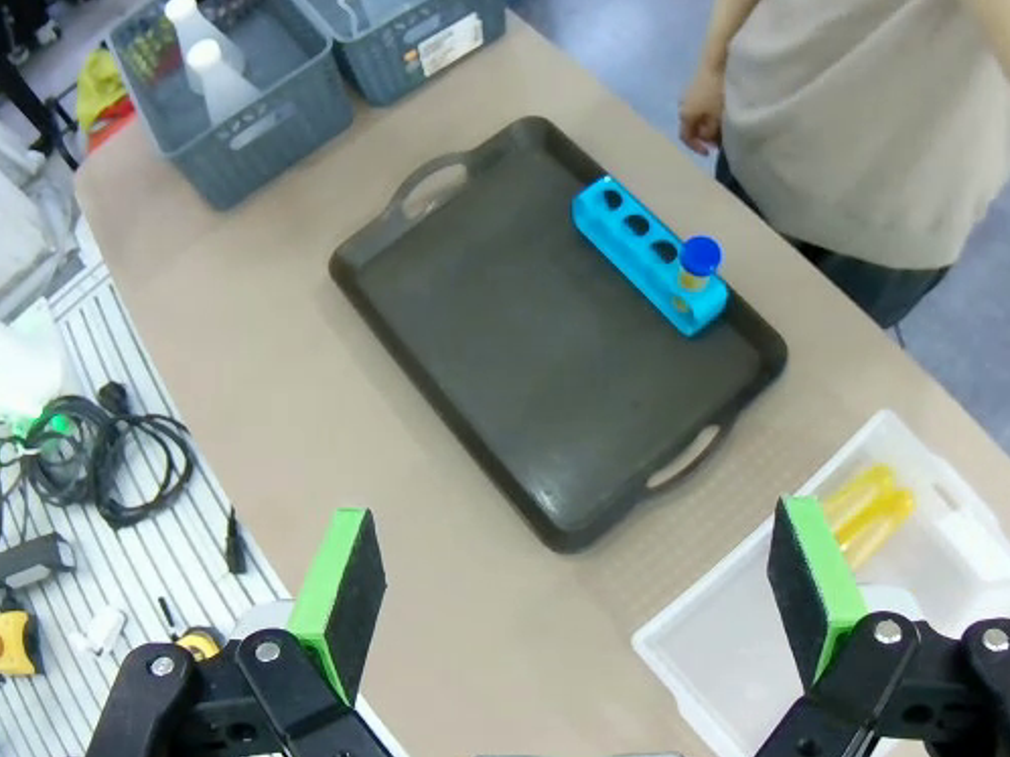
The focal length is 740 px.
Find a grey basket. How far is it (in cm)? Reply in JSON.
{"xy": [228, 159], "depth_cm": 73.4}
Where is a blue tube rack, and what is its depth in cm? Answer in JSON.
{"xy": [619, 226], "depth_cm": 68.3}
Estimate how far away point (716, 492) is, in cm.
63.5
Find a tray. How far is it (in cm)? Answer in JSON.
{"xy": [579, 398], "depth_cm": 67.4}
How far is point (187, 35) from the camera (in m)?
0.775
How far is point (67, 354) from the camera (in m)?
0.880
